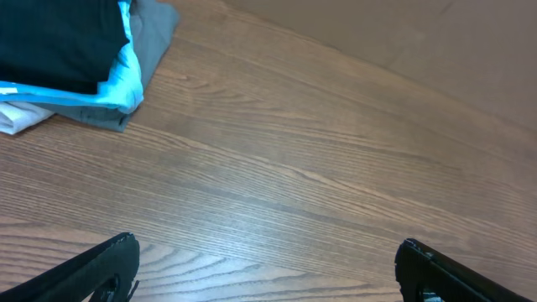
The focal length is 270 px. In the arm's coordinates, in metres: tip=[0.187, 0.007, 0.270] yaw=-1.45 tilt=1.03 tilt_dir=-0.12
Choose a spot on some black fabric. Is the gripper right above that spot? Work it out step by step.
Black fabric: pixel (64, 40)
Spot straight below the gripper: (182, 291)
Gap right in the image ≈ -0.171 m
Gap up in the image ≈ 0.227 m
Image right, in the arm's axes = (cos(yaw), sin(yaw)) = (cos(-1.45), sin(-1.45)) = (0.121, -0.993)
Image up, in the arm's axes = (-sin(yaw), cos(yaw)) = (0.993, 0.121)
Move = gap right × image right + gap up × image up = -0.171 × (0.121, -0.993) + 0.227 × (0.993, 0.121) = (0.205, 0.197) m
New position = tip + move = (0.187, 0.007) + (0.205, 0.197) = (0.392, 0.204) m
Length of the move = √(0.205² + 0.197²) = 0.284 m
Lined up (within 0.02 m)? 0.284 ≥ 0.02, so no
